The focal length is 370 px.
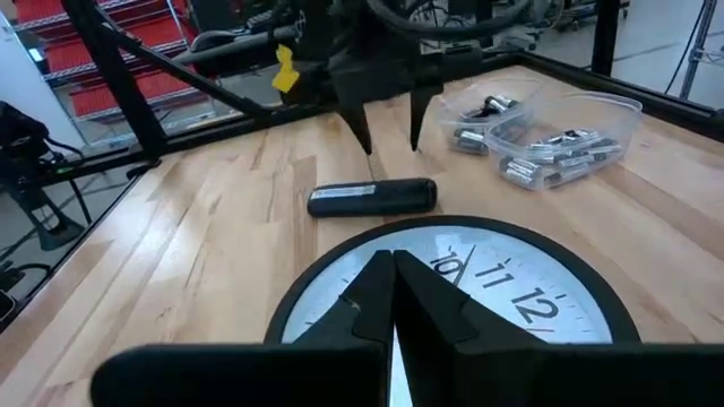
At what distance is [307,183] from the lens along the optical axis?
47.3 cm

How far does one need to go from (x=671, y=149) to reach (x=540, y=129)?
133 mm

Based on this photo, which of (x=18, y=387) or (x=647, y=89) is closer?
(x=18, y=387)

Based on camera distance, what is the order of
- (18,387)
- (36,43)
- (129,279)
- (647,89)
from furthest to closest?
(36,43)
(647,89)
(129,279)
(18,387)

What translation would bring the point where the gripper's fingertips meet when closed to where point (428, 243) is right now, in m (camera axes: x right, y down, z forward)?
(0.040, 0.011, 0.163)

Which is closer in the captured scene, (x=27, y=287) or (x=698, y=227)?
(x=698, y=227)

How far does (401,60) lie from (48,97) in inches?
160.17

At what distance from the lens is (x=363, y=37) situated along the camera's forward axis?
0.870ft

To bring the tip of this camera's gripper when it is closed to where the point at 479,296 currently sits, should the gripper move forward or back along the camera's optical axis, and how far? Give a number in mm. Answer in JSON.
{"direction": "forward", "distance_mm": 114}

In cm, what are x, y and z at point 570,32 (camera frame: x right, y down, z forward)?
(197.2, -159.7, 338.7)

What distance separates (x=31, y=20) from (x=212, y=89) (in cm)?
362.6

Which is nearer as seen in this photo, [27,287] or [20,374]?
[20,374]

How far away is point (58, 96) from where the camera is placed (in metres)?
3.220

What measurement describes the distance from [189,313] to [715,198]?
0.445 meters

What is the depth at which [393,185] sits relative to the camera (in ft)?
1.235

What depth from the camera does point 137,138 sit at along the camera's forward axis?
0.695 meters

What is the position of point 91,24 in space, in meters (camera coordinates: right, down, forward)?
(-0.434, -0.290, 0.587)

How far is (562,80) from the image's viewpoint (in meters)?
0.590

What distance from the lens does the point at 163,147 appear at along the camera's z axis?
0.720 metres

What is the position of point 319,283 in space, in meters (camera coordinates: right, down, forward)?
(-0.027, 0.055, 0.253)

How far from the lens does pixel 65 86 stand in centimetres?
326.3

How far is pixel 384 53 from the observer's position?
27.1 centimetres

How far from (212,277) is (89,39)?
514mm

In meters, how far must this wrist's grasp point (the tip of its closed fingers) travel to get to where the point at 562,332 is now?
0.126

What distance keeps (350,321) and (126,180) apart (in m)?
0.743

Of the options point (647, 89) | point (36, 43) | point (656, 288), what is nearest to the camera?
point (656, 288)

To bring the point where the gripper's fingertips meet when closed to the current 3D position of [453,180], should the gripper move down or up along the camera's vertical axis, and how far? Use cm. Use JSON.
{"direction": "up", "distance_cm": 4.4}
